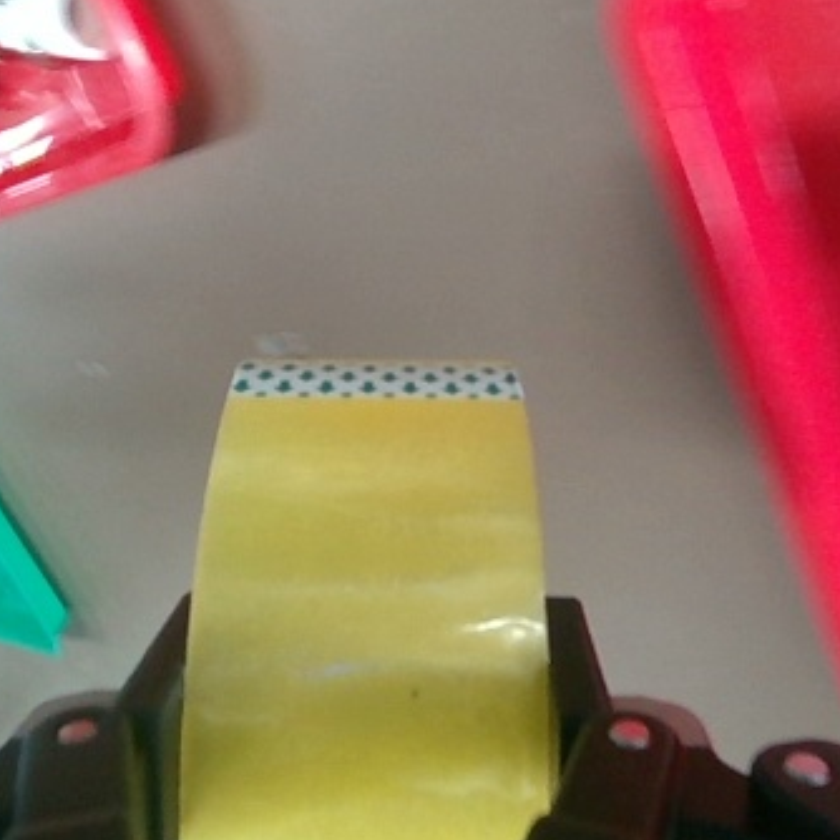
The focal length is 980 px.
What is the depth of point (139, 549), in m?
0.77
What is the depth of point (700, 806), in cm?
10.8
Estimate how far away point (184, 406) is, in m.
0.61
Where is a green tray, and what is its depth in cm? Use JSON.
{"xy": [6, 582], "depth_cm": 96.8}
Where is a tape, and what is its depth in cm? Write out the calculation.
Position in the image: (370, 750)
Edge pixels: (189, 627), (544, 627)
Span in the image = 544 − 189 = 355 px
Actual span ≈ 4.9 cm
Distance from the camera = focal length × actual span ÷ span in the image = 980 × 4.9 ÷ 355 = 13.5 cm
